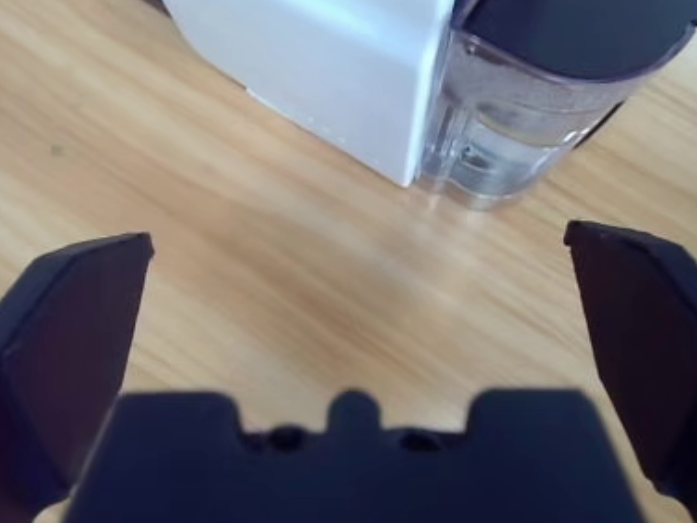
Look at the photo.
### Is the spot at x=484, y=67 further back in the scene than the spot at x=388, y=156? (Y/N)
N.

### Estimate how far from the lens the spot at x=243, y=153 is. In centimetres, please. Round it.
36

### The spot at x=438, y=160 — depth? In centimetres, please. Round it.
30

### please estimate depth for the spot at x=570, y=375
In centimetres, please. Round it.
32

